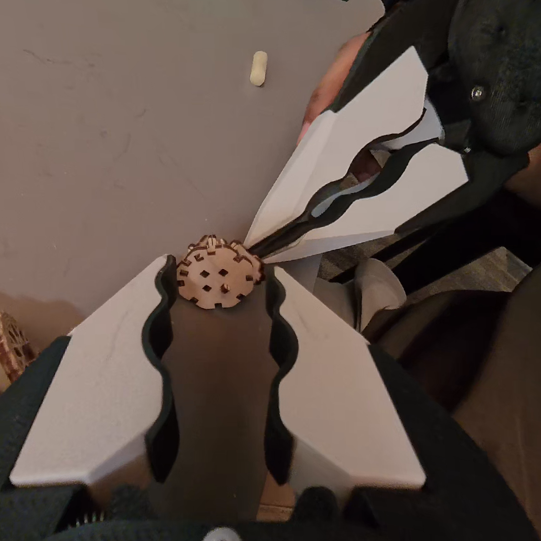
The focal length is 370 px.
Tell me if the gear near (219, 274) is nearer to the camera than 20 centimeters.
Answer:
Yep
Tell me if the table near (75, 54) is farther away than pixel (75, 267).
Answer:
Yep
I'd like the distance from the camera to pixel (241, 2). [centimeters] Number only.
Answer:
29.5
